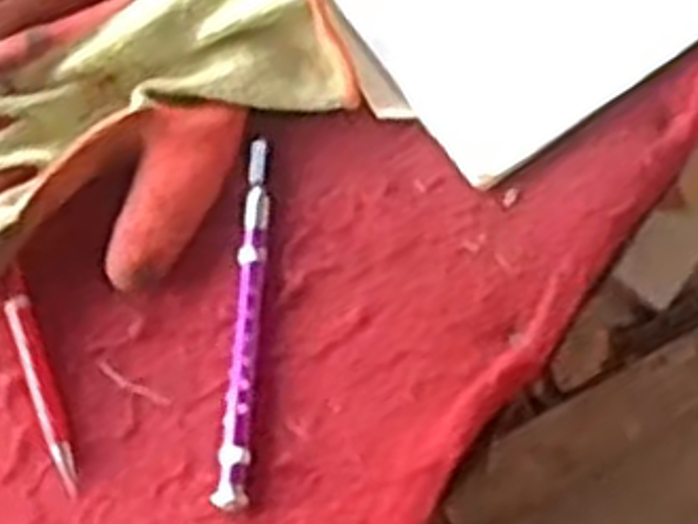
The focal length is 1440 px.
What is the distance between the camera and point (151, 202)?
0.635 metres

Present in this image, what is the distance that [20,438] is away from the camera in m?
0.617

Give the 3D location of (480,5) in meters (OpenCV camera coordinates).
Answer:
(0.062, -0.121, 0.681)

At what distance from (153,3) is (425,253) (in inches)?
6.62

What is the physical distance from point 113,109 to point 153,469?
0.167 m

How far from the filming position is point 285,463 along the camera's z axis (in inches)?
24.35

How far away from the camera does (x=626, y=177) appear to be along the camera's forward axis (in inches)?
25.99

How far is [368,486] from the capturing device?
61.6cm

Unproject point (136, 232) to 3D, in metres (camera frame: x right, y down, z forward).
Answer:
(-0.094, -0.013, 0.632)

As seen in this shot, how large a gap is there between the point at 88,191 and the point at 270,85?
0.095 m

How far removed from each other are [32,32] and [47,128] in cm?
4.5

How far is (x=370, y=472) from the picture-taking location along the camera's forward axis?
0.617 meters

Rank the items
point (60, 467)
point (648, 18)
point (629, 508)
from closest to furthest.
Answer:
point (60, 467) < point (648, 18) < point (629, 508)

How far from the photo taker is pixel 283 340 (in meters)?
0.633

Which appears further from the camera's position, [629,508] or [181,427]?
[629,508]

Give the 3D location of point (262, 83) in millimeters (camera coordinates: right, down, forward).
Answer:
(-39, -80, 645)

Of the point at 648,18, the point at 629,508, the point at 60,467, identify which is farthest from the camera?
the point at 629,508

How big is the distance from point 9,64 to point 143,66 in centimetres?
6.0

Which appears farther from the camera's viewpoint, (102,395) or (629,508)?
(629,508)

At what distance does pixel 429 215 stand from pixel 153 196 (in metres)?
0.124

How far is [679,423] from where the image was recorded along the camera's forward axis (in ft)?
4.926

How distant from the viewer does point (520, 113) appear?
66.3cm

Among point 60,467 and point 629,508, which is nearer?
point 60,467
